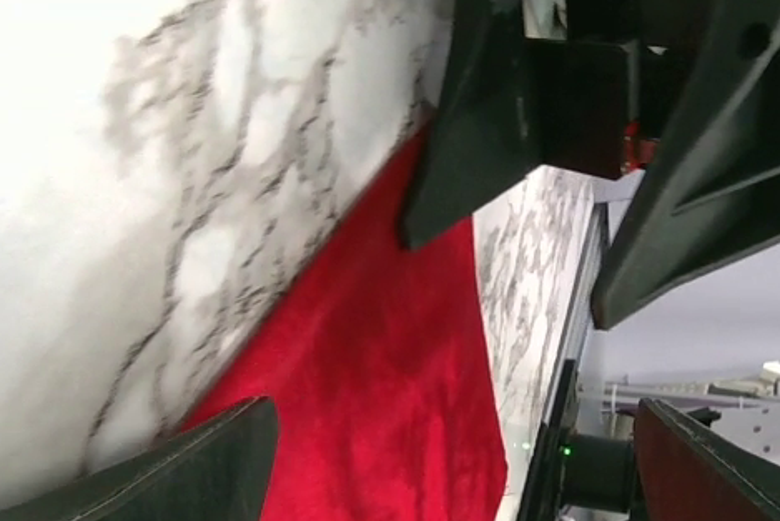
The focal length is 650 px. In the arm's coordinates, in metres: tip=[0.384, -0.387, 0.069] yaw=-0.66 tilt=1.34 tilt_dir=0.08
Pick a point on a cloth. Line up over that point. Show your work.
Cloth: at (368, 357)
Where the gripper would land: (275, 397)
Gap right in the picture ≈ 0.052 m
Gap up in the picture ≈ 0.000 m
Picture right, in the arm's axes = (cos(yaw), sin(yaw)) = (cos(-0.66), sin(-0.66)) = (0.790, -0.613)
Picture up, in the arm's axes = (-sin(yaw), cos(yaw)) = (0.613, 0.790)
Move = gap right * picture right + gap up * picture up = 0.052 * (0.790, -0.613) + 0.000 * (0.613, 0.790) = (0.041, -0.032) m
New position = tip + move = (0.384, -0.387) + (0.041, -0.032) = (0.425, -0.419) m
Distance to move = sqrt(0.041^2 + (-0.032)^2) = 0.052 m
Already lined up (within 0.02 m)? 0.052 >= 0.02, so no
